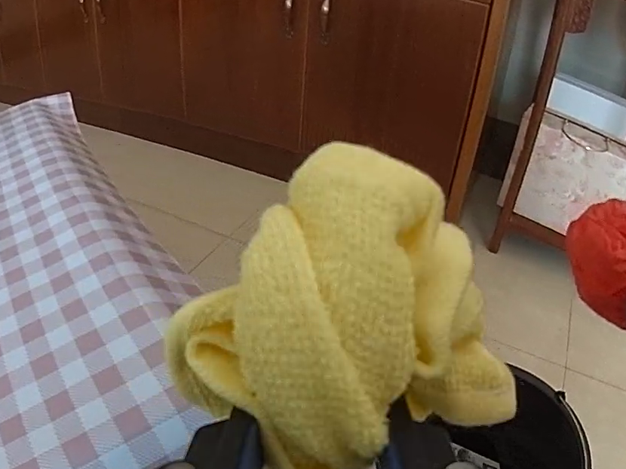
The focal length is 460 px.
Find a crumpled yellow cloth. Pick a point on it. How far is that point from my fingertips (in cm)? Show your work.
Where the fingertips would meet: at (317, 390), depth: about 13.1 cm
Crumpled yellow cloth: at (339, 313), depth: about 9.0 cm
Ahead = object depth - fingertip depth = 9.0 - 13.1 = -4.1 cm
Right of the fingertips: about 0.4 cm
Down from the fingertips: about -2.6 cm
Distance = sqrt(ahead^2 + right^2 + down^2) = sqrt((-4.1)^2 + 0.4^2 + (-2.6)^2) = 4.9 cm
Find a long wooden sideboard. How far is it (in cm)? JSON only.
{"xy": [255, 19], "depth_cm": 95.5}
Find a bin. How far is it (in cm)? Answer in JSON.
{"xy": [543, 435], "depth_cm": 48.7}
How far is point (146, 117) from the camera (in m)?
1.30
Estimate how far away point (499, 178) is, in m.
1.32
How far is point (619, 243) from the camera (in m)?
0.16
